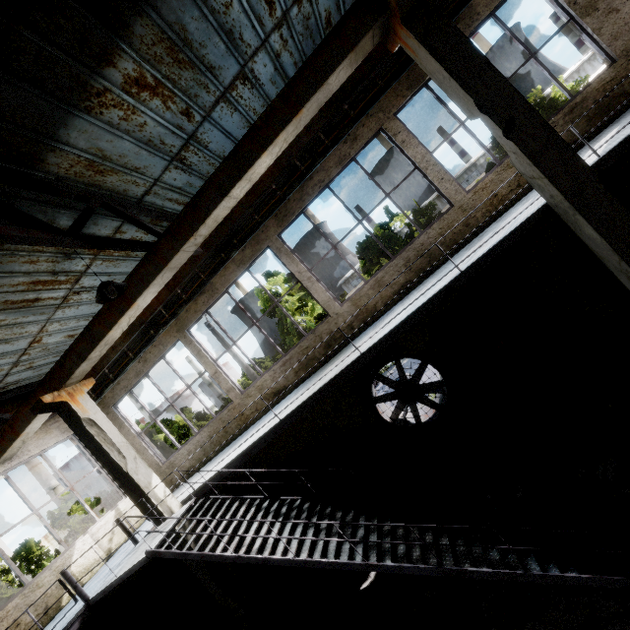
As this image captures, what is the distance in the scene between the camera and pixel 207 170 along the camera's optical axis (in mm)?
7520

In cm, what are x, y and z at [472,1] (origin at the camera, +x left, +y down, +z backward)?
(-345, -688, -691)

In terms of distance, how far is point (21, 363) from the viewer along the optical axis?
27.7 ft

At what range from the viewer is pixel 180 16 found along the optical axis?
447cm

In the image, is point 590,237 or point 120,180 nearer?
point 590,237

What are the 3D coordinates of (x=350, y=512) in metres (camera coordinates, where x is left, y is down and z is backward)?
(-0.63, 3.46, -5.52)

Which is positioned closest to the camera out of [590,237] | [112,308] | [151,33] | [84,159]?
[151,33]

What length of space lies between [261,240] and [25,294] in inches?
209

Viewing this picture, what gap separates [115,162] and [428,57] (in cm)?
544

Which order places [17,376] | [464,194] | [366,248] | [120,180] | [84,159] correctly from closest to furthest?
[84,159], [120,180], [464,194], [17,376], [366,248]

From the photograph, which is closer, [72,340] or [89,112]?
[89,112]

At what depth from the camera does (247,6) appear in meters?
5.04

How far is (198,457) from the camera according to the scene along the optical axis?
10.3 metres

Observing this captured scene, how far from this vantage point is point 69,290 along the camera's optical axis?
7.48 metres

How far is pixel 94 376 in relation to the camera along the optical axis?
10680 millimetres

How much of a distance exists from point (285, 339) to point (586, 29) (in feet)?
77.7

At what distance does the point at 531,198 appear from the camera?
644cm

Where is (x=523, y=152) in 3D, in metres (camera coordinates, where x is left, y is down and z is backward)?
(-3.00, -2.35, -4.54)

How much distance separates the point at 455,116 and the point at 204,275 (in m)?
7.59

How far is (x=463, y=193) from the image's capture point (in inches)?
296

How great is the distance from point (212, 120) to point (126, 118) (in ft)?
5.84

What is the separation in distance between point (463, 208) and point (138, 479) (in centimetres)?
979

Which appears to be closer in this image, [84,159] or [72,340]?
[84,159]
